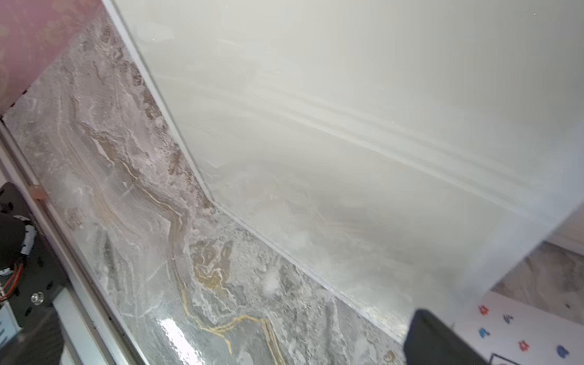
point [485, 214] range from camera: 14.1 centimetres
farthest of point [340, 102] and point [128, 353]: point [128, 353]
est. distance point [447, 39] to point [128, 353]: 39.2 centimetres
